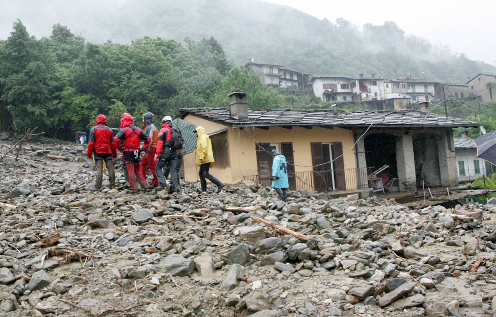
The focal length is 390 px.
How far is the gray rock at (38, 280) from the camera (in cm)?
471.5
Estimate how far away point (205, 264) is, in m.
5.43
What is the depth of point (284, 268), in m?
5.45
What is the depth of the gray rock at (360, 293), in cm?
465.2
